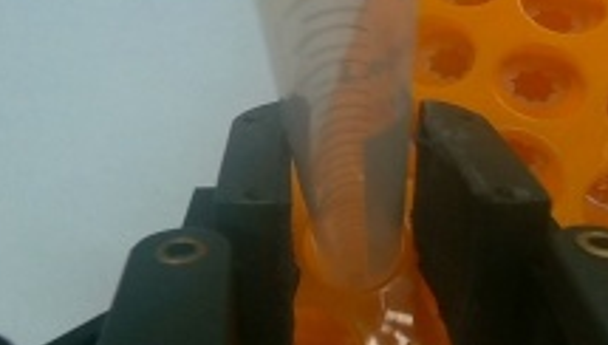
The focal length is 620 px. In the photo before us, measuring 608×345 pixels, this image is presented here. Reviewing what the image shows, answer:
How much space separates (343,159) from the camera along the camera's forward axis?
0.079m

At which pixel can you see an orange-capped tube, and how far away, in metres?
[343, 89], 0.070 metres

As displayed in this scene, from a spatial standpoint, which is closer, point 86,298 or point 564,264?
point 564,264

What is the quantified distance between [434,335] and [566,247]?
0.088ft

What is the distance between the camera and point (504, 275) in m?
0.074

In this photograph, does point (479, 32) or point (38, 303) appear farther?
point (38, 303)

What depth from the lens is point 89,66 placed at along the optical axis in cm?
19.7

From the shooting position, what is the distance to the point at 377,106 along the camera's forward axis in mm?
73

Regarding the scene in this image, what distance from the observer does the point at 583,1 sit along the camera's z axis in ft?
0.433

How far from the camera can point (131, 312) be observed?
0.061 m

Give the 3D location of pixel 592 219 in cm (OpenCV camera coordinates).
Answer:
(5.1, 0.8, 10.9)

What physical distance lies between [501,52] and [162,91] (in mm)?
106

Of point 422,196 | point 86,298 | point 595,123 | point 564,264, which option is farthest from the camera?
point 86,298

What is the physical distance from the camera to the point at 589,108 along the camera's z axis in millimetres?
117

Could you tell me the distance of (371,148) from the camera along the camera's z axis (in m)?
0.078

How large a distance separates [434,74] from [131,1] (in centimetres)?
12.5

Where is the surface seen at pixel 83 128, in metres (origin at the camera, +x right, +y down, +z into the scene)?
(-0.067, -0.013, 0.186)
